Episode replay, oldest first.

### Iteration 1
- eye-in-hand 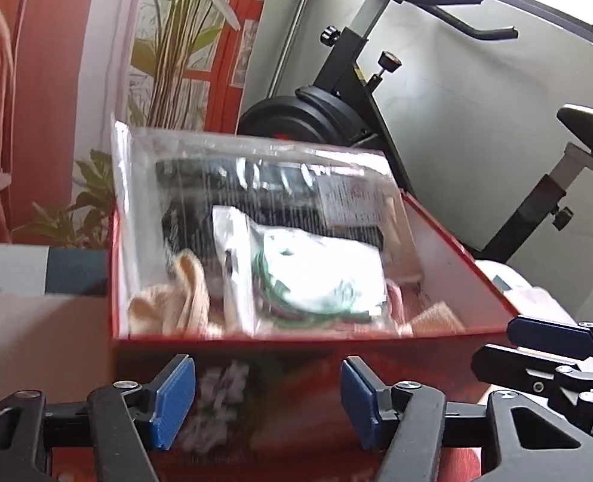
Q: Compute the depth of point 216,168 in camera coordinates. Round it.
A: approx. 37 centimetres
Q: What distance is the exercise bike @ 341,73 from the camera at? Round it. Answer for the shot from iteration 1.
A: approx. 106 centimetres

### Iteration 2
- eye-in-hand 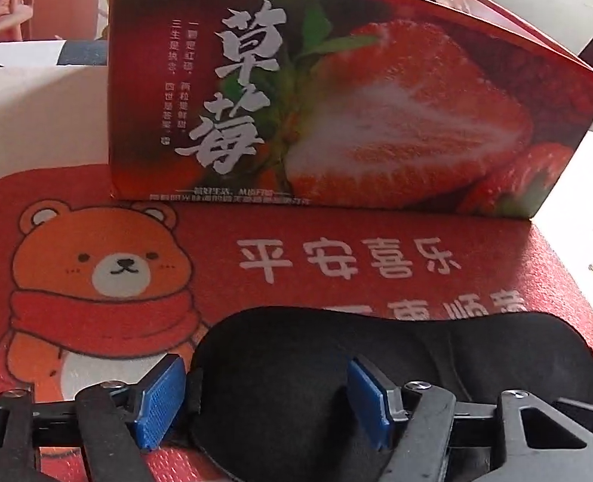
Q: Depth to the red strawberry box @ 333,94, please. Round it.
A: approx. 21 centimetres
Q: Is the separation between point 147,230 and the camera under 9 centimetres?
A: no

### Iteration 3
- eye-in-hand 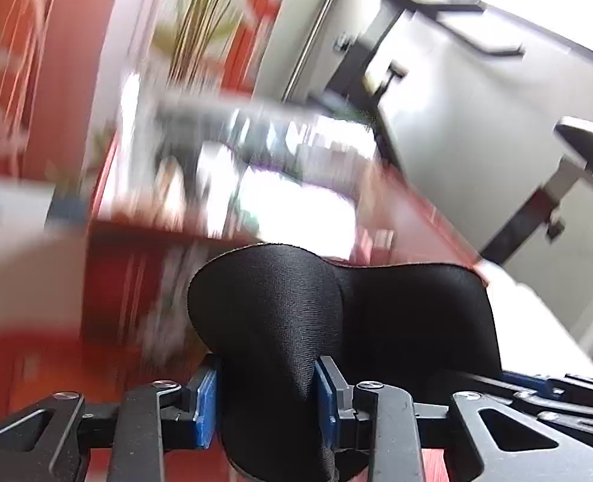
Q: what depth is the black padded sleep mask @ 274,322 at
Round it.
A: approx. 14 centimetres
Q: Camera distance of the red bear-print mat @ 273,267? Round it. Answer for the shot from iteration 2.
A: approx. 22 centimetres
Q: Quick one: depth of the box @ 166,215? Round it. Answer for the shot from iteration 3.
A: approx. 25 centimetres
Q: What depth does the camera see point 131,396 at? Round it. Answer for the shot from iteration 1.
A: approx. 10 centimetres
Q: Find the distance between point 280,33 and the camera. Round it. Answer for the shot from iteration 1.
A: approx. 136 centimetres
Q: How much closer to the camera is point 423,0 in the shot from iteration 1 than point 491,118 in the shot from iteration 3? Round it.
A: 44 centimetres
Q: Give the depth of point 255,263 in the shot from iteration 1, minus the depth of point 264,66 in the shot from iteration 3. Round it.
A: -106 centimetres
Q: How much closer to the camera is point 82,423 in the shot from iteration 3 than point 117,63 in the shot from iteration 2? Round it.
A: 9 centimetres
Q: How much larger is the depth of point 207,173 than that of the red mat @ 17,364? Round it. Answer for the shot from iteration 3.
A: approx. 10 centimetres
